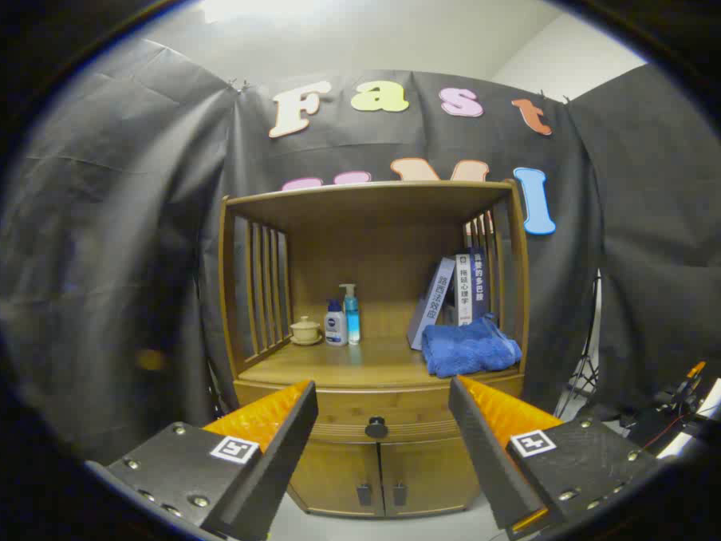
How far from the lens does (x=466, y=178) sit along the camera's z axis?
84.1 centimetres

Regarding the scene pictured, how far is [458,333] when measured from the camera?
1.565 ft

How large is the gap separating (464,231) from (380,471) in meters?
0.759

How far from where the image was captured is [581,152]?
0.811 m

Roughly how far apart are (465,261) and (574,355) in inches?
35.25

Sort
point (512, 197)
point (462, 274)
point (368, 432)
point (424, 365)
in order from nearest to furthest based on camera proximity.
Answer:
point (368, 432)
point (512, 197)
point (424, 365)
point (462, 274)

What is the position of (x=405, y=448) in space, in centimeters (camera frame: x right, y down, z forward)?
(7.4, 37.0, 36.5)

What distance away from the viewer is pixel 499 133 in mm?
851

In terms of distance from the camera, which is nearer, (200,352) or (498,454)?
(498,454)

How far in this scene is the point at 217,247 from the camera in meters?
0.802

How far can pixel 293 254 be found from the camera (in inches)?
31.43

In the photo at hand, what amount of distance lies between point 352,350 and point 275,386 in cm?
25.2

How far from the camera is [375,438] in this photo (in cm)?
36.3

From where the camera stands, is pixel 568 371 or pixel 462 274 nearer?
pixel 462 274

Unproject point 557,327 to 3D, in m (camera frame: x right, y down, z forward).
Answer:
(0.782, 0.252, 0.800)

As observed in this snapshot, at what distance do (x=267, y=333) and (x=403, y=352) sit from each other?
338mm

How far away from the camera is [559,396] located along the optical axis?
84.7cm

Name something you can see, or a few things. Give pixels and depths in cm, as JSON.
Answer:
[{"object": "wooden cabinet", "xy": [377, 465], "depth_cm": 36.9}, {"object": "blue towel", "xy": [469, 350], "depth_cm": 39.6}, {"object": "countertop", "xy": [353, 365], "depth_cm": 50.5}]
